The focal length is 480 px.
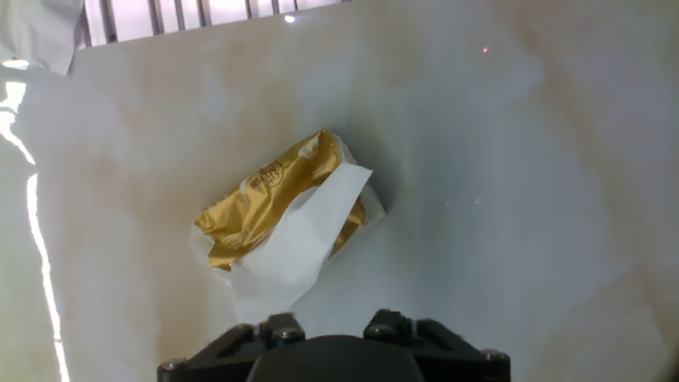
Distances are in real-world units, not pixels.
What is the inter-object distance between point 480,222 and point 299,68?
8.05 inches

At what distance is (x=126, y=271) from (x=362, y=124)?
24.0 centimetres

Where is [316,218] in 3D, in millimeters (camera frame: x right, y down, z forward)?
(-17, 20, 311)

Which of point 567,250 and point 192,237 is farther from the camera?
point 567,250

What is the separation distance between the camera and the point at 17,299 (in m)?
0.417

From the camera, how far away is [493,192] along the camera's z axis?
1.367 feet

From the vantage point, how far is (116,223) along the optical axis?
41.3cm

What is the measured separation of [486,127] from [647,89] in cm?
14.2

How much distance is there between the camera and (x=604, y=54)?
0.409m

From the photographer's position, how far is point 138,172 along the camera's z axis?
41.0cm

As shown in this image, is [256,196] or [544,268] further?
[544,268]

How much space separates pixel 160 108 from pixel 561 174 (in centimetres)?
34.8

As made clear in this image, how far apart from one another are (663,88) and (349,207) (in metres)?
0.310

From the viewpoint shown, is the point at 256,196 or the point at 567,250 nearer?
the point at 256,196

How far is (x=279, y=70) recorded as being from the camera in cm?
40.5

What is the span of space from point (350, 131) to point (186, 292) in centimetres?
20.1

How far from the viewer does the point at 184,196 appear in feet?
1.353

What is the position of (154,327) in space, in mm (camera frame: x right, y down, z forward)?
(-165, 123, 422)

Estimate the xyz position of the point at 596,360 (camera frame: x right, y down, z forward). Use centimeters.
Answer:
(22.7, 15.5, 43.0)

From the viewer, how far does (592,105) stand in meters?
0.413

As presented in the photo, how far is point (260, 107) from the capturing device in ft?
1.337
